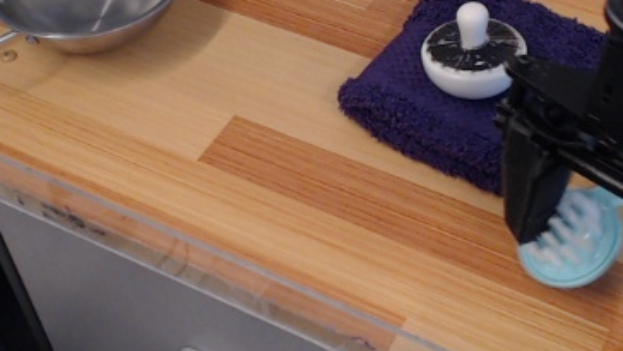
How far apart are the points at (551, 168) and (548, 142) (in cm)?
2.2
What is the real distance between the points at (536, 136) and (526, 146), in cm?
0.5
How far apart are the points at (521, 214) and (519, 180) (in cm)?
1.6
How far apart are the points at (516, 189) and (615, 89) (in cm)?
6.4
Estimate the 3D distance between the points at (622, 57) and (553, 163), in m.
0.067
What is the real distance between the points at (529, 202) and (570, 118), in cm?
3.4
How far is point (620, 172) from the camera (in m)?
0.357
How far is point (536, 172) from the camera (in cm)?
37.5
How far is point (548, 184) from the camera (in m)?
0.389
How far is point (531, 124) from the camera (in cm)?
36.9
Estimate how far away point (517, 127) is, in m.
0.370
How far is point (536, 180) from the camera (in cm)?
37.8
